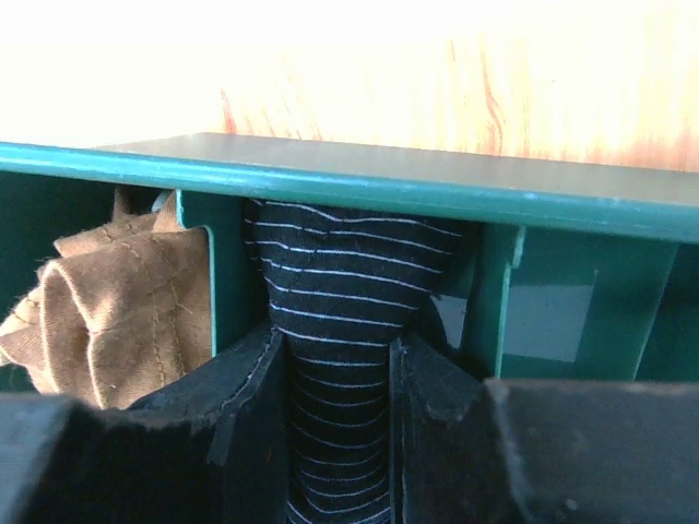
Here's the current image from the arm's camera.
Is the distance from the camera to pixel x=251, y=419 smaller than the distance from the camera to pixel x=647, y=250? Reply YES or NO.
YES
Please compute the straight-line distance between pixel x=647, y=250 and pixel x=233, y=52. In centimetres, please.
14.4 centimeters
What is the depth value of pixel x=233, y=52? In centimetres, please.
15.0 centimeters
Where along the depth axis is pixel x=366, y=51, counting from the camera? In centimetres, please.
14.1 centimeters
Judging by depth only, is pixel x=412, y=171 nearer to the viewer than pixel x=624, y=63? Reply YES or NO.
YES
